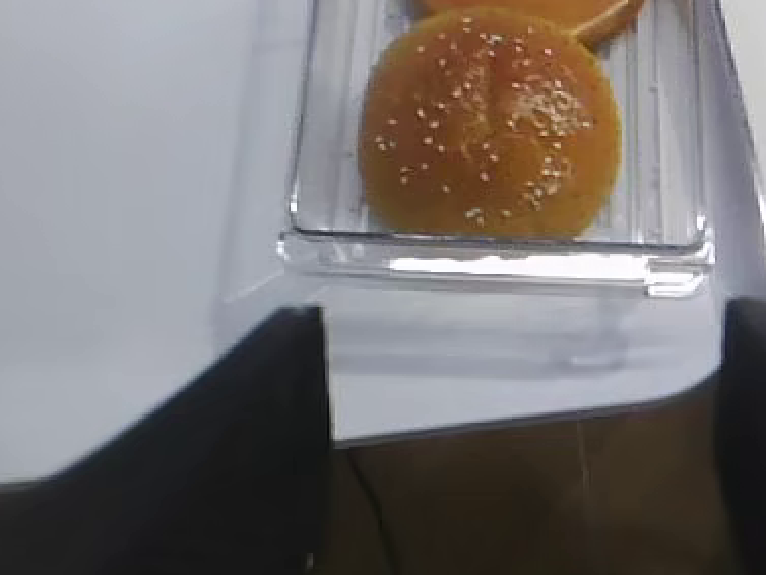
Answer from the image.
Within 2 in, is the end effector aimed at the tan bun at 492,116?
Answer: yes
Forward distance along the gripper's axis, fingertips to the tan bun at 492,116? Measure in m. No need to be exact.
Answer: 0.21
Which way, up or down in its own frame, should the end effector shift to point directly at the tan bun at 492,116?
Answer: down
